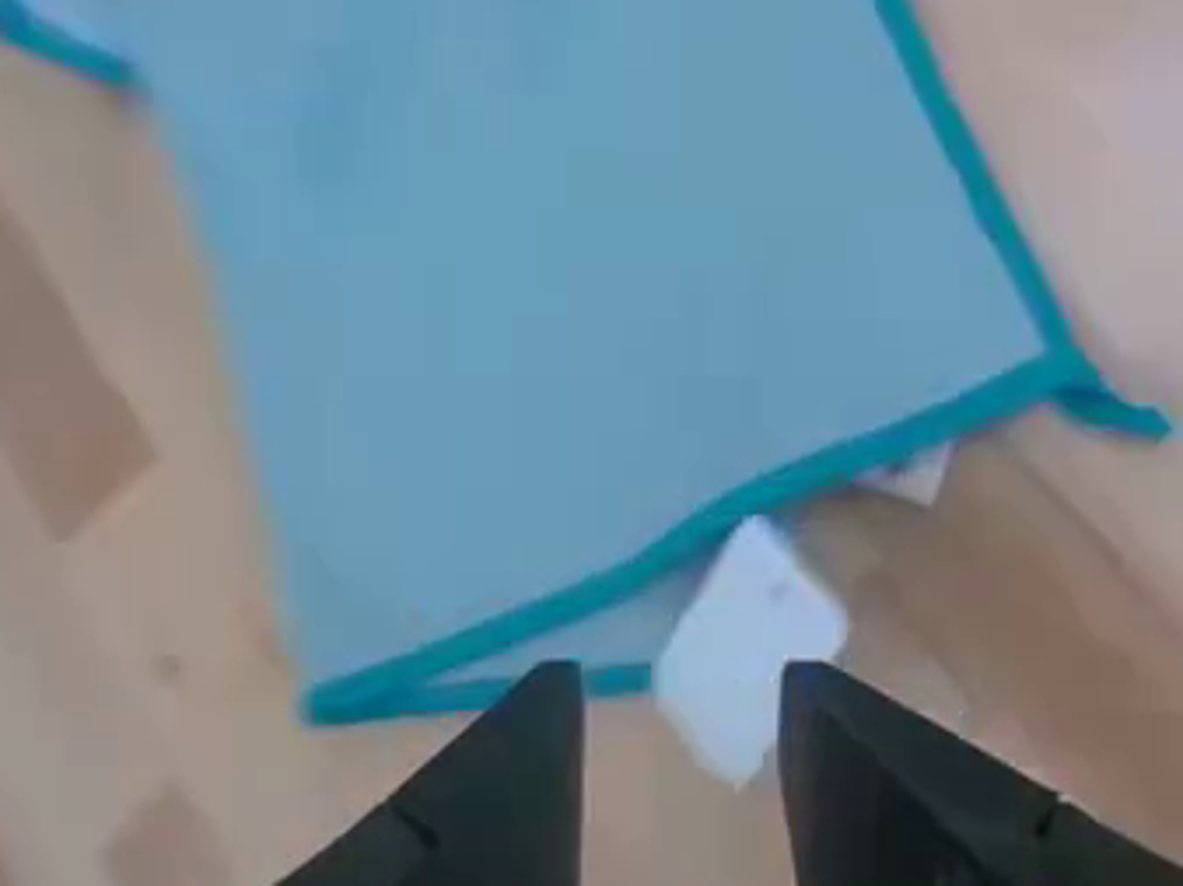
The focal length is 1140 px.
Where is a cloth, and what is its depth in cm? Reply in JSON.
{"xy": [631, 288], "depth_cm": 25.8}
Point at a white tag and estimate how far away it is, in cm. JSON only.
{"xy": [764, 618], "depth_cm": 23.1}
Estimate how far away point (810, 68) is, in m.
0.242
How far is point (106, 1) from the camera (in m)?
0.322
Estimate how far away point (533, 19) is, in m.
0.269
